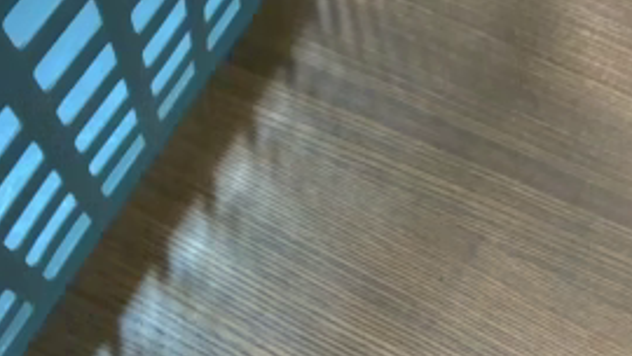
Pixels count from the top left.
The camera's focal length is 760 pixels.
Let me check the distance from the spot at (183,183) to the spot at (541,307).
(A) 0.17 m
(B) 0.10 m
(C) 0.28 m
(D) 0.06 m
A
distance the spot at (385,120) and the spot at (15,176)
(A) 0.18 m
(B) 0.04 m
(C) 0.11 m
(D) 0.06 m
A
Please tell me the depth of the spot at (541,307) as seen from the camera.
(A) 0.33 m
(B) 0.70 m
A
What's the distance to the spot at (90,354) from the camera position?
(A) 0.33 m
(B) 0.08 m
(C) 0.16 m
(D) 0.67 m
A
